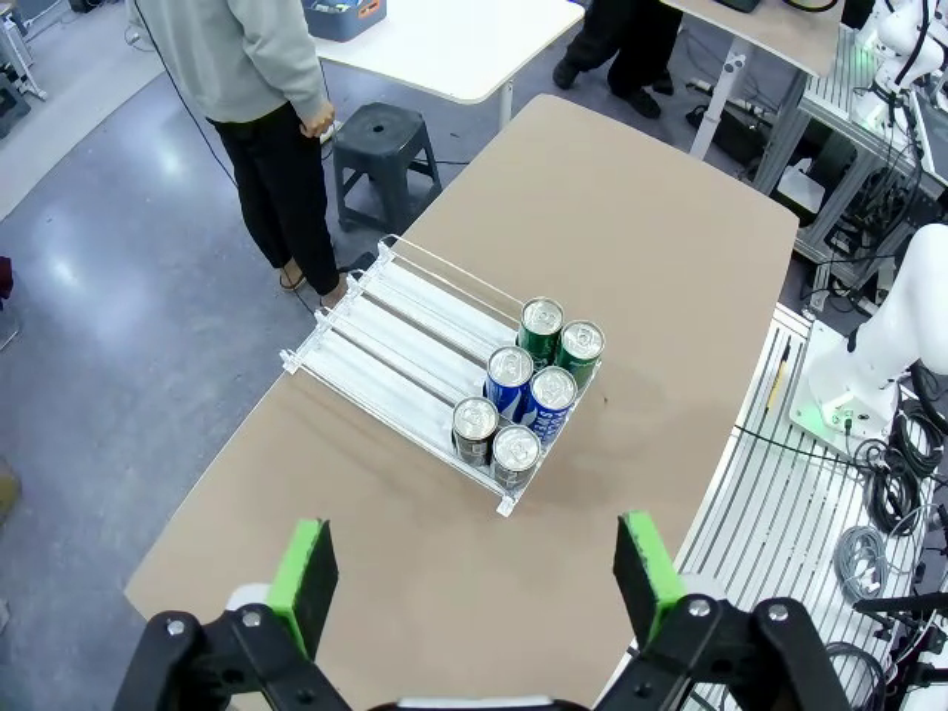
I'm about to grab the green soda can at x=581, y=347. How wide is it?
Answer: 1.9in
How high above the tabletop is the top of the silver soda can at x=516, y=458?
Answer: 5.0in
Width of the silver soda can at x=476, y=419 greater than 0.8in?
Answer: yes
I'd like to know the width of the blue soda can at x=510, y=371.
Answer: 1.8in
